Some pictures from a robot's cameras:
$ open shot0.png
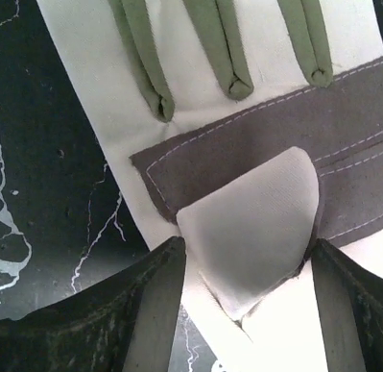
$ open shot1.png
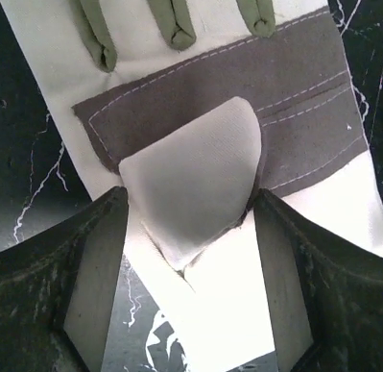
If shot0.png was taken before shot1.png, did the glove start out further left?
no

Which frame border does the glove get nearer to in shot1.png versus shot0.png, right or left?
left

